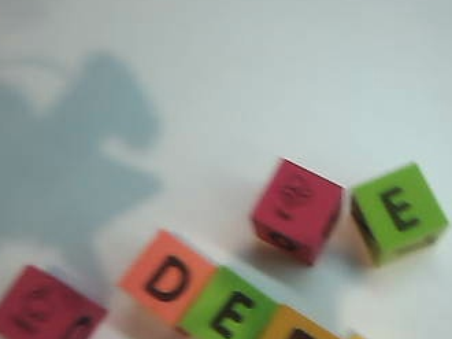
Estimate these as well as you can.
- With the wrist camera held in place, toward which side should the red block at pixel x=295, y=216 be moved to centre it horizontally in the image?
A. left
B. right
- A.
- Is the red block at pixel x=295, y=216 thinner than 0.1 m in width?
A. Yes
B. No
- A.
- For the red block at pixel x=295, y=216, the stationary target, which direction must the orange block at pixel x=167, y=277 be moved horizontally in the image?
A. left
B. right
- B.
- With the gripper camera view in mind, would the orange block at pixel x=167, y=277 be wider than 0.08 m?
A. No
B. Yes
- A.
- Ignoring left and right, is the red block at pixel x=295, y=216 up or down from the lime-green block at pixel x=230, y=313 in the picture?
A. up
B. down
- A.
